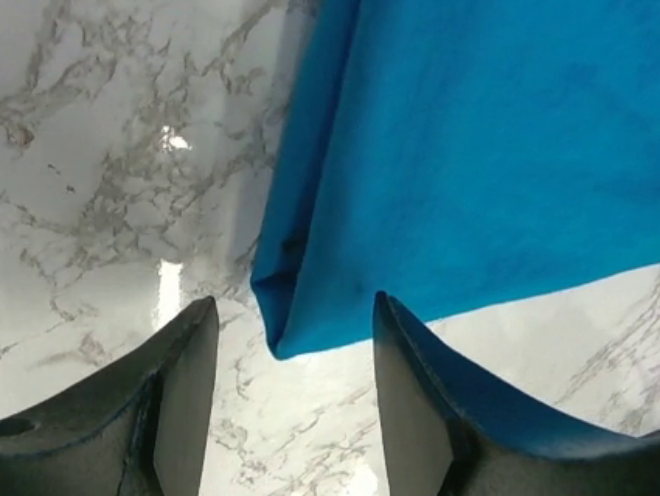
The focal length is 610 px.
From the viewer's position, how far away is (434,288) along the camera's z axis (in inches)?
7.21

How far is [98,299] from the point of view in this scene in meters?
0.147

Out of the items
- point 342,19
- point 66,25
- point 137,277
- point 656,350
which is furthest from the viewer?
point 656,350

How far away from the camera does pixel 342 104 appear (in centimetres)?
13.2

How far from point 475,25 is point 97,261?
3.99 inches

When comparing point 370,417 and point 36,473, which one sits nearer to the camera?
point 36,473

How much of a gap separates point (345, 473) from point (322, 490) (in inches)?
0.54

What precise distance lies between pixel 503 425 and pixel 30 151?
9.7 cm

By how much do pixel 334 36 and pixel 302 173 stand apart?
3.3 centimetres

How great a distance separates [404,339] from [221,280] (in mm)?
63

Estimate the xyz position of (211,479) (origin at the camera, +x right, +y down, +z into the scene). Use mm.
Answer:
(-45, 89, 232)

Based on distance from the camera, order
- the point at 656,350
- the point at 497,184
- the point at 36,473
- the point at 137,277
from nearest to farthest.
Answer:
1. the point at 36,473
2. the point at 137,277
3. the point at 497,184
4. the point at 656,350

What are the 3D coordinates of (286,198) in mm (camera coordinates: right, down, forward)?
(-11, -12, 148)

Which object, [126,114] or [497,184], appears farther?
[497,184]

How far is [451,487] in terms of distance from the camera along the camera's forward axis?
7.4cm

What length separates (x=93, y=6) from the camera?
0.337 feet

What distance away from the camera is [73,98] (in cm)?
11.2

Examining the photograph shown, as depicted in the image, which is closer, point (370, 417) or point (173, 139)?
point (173, 139)

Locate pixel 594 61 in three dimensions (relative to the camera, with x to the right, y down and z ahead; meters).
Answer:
(0.068, -0.048, 0.159)

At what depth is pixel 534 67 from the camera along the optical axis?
152 millimetres

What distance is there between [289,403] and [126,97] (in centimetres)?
13.6

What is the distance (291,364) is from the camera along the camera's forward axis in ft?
0.669

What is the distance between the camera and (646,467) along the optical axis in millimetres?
39
